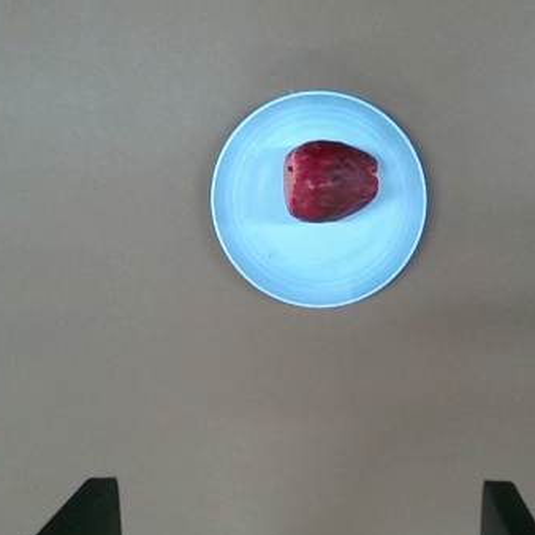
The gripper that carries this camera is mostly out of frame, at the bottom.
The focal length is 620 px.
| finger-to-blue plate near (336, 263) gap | 0.439 meters. |
